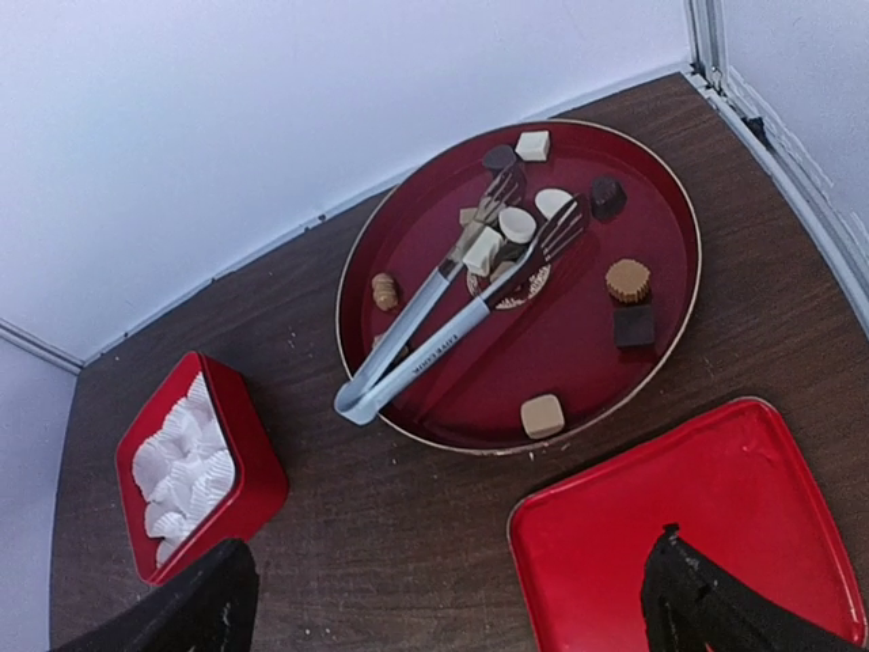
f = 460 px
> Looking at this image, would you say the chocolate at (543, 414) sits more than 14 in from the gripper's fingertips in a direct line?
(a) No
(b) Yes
(a)
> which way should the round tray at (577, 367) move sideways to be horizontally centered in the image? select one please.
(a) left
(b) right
(a)
